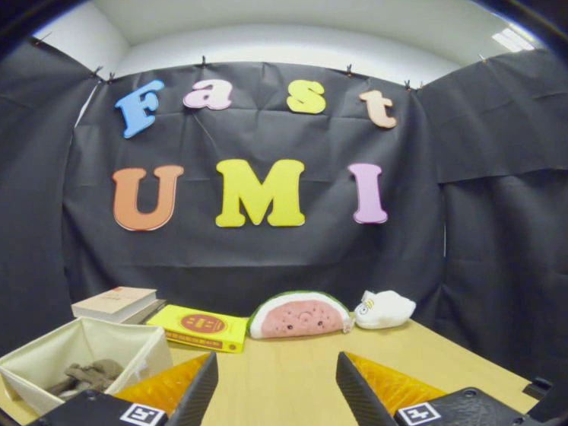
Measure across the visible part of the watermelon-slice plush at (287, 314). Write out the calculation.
Physical size ~ 27.7 cm
Endpoints: (252, 317), (348, 310)
Size in pixels = sqrt((348 - 252)**2 + (317 - 310)**2) = 96 px
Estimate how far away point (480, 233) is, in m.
0.866
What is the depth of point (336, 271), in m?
1.021
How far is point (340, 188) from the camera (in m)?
1.018
